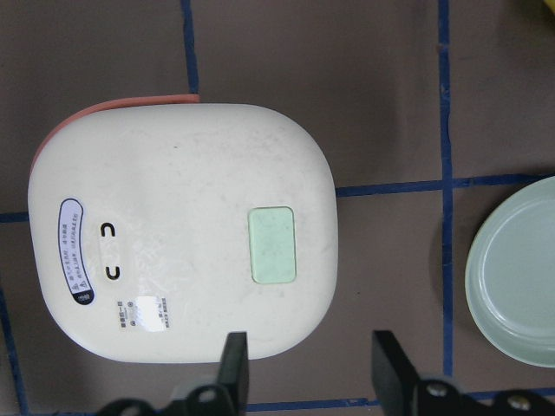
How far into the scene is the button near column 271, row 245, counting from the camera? The camera is 226 mm from the button near column 271, row 245.
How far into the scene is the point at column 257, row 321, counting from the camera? The camera is 235 mm from the point at column 257, row 321.
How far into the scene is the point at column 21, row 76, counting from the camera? The camera is 395 mm from the point at column 21, row 76.
